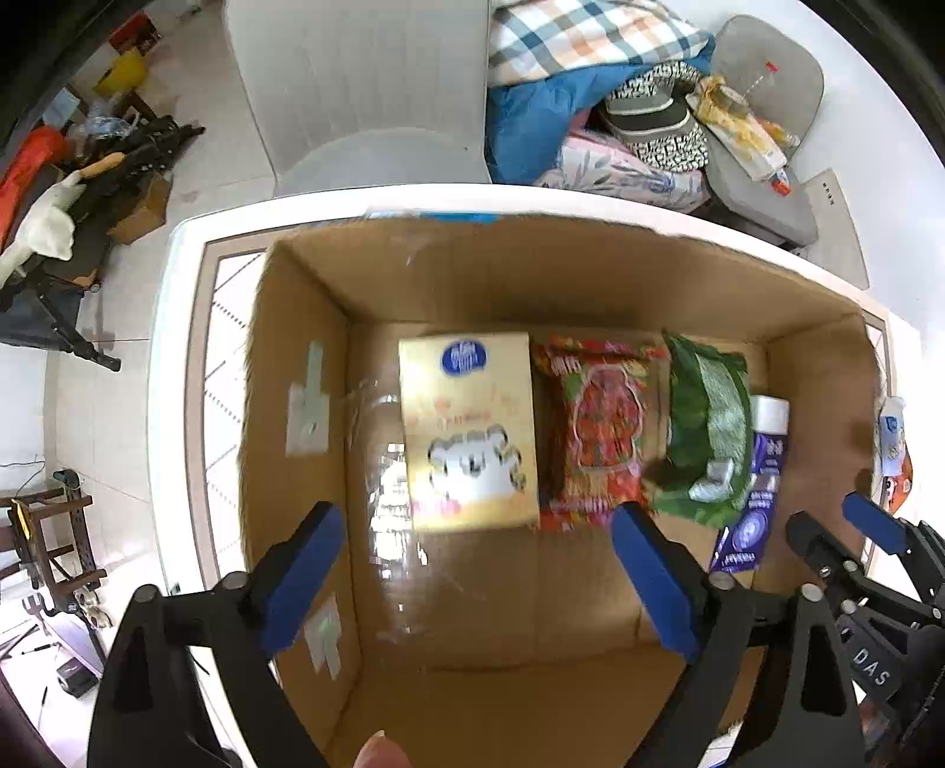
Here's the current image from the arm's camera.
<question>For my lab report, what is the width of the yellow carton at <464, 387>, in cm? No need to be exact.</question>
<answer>6 cm.</answer>
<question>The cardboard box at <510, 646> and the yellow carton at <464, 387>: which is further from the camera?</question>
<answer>The cardboard box.</answer>
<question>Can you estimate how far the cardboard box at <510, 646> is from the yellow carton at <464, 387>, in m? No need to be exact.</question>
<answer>0.18 m.</answer>
